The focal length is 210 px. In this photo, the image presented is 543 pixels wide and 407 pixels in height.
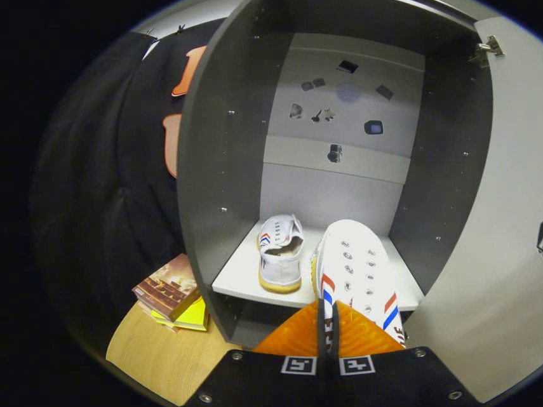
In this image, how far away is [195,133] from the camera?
22.6cm

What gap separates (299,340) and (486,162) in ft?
0.837

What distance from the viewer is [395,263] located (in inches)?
13.25

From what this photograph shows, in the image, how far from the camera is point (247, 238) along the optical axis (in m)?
0.424

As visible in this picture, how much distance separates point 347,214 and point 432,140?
27.4 centimetres

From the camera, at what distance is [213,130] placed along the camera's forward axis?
0.851 ft

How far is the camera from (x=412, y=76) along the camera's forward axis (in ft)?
1.048

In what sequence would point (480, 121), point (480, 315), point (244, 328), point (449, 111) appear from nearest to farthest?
point (480, 315), point (480, 121), point (449, 111), point (244, 328)

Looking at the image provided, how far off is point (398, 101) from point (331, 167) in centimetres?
24.5

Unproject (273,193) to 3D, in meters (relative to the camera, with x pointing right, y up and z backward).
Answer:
(0.004, 0.027, -0.494)

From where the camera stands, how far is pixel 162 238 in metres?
0.773

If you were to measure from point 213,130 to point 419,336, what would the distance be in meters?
0.433

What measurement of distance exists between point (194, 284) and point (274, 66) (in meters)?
0.631

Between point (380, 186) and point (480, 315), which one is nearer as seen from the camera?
point (480, 315)

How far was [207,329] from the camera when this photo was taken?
1.485 ft

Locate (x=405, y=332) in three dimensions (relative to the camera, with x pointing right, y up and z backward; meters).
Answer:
(0.192, -0.235, -0.214)

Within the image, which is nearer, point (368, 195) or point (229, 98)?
point (229, 98)

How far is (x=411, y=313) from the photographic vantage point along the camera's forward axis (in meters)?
0.219

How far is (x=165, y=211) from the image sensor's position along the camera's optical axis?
0.736 metres

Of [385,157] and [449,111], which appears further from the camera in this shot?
[385,157]

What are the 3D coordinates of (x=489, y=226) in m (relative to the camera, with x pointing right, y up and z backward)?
(0.205, -0.023, -0.116)

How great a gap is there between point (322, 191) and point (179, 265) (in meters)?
0.491

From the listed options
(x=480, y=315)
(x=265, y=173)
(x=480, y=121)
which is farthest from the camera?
(x=265, y=173)
